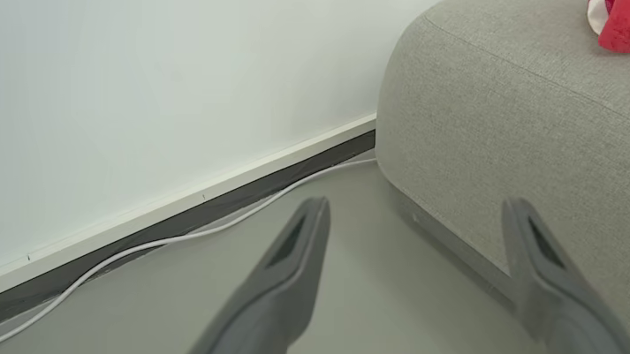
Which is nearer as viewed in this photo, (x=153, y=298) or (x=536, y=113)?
(x=536, y=113)

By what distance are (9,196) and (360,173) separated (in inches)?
16.98

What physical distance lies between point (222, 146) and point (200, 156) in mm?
30

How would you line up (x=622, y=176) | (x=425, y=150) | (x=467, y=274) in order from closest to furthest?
(x=622, y=176)
(x=425, y=150)
(x=467, y=274)

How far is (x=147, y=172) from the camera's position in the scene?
546 mm

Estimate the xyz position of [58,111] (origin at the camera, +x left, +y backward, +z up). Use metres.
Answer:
(0.239, -0.456, 0.062)

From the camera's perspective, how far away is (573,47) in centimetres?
34.8

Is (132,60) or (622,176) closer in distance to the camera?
(622,176)

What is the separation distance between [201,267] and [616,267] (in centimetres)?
46.1

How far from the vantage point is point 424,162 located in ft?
1.54

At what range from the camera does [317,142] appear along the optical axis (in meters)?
0.67

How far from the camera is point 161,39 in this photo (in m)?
0.47

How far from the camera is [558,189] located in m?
0.34

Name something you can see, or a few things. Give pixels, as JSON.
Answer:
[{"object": "white cable", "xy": [92, 272]}]

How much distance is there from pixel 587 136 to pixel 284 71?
0.38 meters

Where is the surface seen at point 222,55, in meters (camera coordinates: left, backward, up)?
(0.102, -0.518, 0.137)

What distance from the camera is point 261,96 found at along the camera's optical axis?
1.900 ft

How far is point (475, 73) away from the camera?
1.275ft
